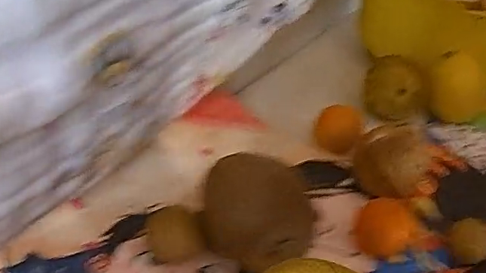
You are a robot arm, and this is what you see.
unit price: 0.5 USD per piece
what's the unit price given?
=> The unit price is 0.5 USD per piece.
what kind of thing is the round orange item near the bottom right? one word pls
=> fruit
Need depth of the yellow lemon at (458, 87) from the camera. Use meters. Digits only.
=> 0.434
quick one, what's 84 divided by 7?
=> 84 divided by 7 is 12.
What is the depth value of the large brown kiwi at (256, 211), in meters? Digits only.
=> 0.237
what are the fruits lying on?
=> a colorful printed surface
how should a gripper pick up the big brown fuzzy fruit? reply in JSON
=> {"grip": "around the sides", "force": "gentle", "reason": "soft fruit can bruise"}
From this photo, how wide is the small brown fruit at (175, 234), in meters? Digits only.
=> 0.027
